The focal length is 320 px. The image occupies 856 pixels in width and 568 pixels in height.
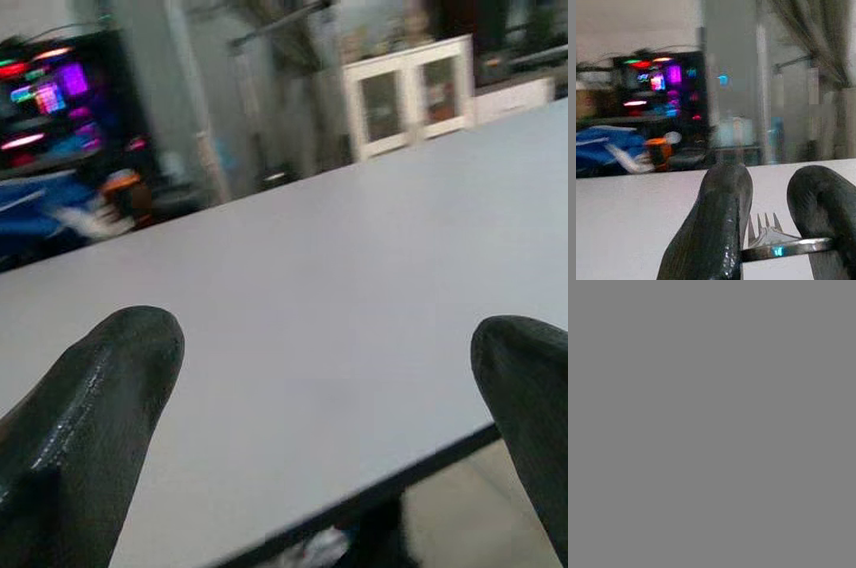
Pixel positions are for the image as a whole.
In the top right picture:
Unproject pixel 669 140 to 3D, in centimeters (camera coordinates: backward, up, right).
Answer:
(-123.8, -0.6, -17.2)

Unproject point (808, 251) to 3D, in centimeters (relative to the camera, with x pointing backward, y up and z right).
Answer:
(-6.4, -2.3, 1.9)

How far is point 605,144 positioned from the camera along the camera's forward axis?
3.383 feet

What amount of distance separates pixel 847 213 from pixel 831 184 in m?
0.014

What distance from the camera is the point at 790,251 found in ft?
0.208

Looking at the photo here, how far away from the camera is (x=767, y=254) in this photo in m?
0.064

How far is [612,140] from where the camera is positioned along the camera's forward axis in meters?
1.073

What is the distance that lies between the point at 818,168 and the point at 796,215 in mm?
16

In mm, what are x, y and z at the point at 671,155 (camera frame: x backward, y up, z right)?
(-1014, -49, -134)

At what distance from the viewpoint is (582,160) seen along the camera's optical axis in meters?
1.021

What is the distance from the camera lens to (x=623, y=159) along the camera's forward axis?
3.327 feet

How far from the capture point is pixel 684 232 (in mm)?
68

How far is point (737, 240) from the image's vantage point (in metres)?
0.065

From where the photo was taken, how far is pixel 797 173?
96 mm
